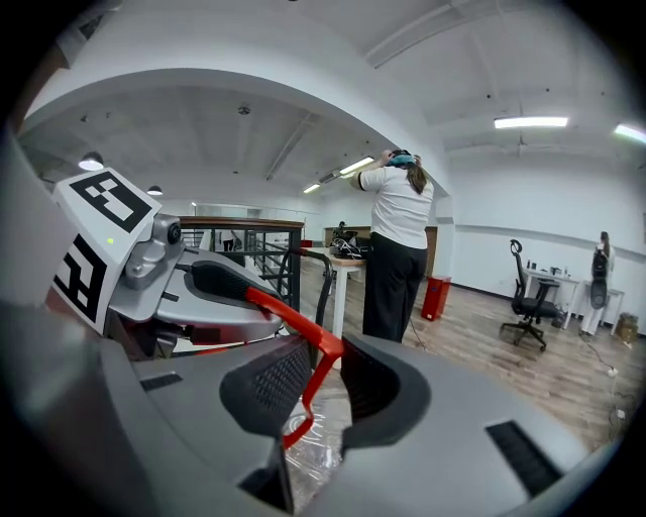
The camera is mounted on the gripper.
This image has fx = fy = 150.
As for pixel [264, 179] and pixel [303, 121], the farther away is pixel [264, 179].
Pixel [301, 122] and pixel [209, 187] differ in depth, and the closer of them is pixel [301, 122].
From the lens, pixel [246, 130] is about 2.96 meters away.
Relative to the camera, pixel [330, 121] sits at a depth of 2.65 meters.
Pixel [286, 225] appears at a camera distance of 1.11 meters.
